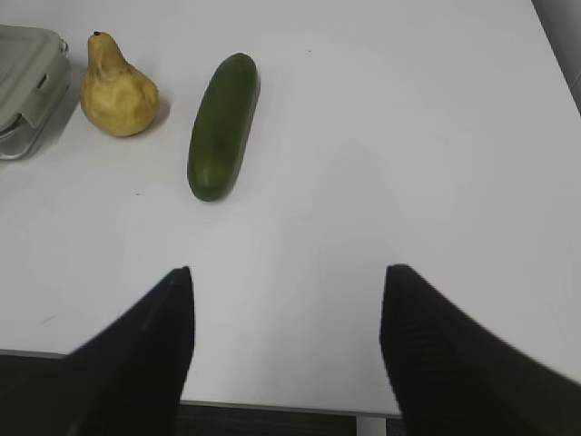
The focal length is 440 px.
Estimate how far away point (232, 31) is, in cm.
54.7
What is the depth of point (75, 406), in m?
0.062
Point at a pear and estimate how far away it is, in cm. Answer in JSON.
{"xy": [120, 97], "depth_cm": 40.3}
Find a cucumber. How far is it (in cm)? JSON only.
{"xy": [221, 131], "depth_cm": 40.9}
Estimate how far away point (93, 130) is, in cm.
45.2
